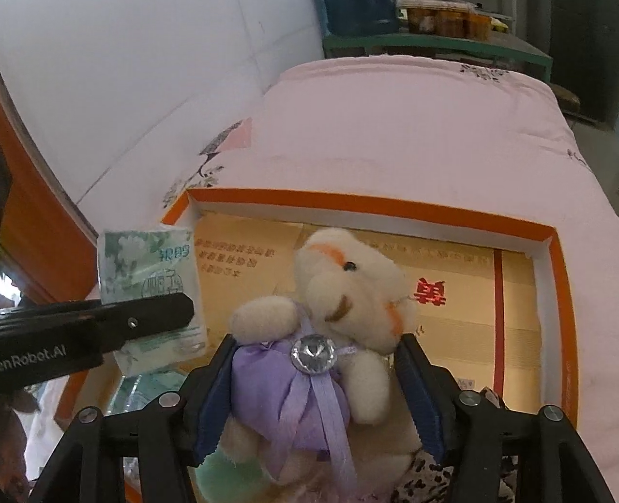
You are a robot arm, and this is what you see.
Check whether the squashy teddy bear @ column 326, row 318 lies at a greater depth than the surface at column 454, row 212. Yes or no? No
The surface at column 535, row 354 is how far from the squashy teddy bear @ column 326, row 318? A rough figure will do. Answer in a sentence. Going straight from the squashy teddy bear @ column 326, row 318 to the surface at column 535, row 354 covers 14 cm.
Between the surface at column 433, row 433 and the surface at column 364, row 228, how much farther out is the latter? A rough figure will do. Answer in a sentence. How much farther the surface at column 364, row 228 is than the surface at column 433, row 433 from the camera: 15 cm.
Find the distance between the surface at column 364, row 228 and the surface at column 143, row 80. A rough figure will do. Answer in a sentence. The straight-line distance between the surface at column 364, row 228 and the surface at column 143, row 80 is 32 cm.
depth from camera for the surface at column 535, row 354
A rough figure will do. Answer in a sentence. The surface at column 535, row 354 sits 13 cm from the camera.
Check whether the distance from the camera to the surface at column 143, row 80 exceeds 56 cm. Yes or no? No
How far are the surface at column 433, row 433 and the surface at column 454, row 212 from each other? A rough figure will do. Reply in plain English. Straight-line distance, the surface at column 433, row 433 to the surface at column 454, row 212: 15 cm.
